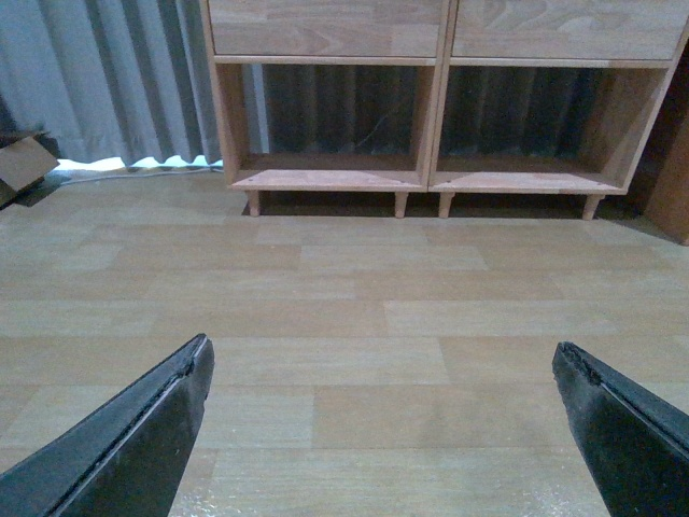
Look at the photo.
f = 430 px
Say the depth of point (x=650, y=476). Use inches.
about 2.9in
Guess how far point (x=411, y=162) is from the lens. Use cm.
about 147.6cm
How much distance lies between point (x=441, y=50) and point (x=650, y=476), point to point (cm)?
about 114.1cm
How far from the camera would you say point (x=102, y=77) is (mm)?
about 1370mm
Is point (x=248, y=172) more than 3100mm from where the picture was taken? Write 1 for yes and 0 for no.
0
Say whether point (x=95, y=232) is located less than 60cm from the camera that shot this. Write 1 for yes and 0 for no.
0
